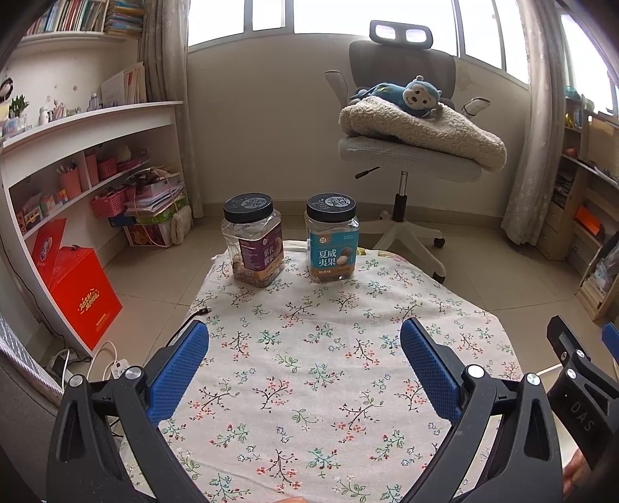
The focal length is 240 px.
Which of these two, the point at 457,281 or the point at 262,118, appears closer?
the point at 457,281

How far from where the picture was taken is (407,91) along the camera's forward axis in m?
0.556

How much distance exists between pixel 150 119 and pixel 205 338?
115.7cm

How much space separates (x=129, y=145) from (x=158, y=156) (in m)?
0.239

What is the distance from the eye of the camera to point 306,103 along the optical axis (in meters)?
1.042

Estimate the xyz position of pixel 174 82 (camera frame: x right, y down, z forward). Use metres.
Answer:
(-0.687, -0.913, 0.866)

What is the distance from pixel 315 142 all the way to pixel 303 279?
926 millimetres

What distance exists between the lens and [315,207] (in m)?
0.424

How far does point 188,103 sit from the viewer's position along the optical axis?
1017mm

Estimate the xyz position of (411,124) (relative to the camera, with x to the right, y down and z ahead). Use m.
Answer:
(0.302, -0.373, 0.552)

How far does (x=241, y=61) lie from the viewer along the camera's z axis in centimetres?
90.8

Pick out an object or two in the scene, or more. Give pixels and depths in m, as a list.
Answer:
- floral tablecloth (310, 372): 0.320 m

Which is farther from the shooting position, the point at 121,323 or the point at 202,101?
the point at 202,101

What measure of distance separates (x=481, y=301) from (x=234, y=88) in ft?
5.063

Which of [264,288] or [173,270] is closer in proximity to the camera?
[264,288]

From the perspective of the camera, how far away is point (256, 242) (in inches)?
16.48

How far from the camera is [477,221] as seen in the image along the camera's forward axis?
1.269 m

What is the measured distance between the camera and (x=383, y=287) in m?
0.457
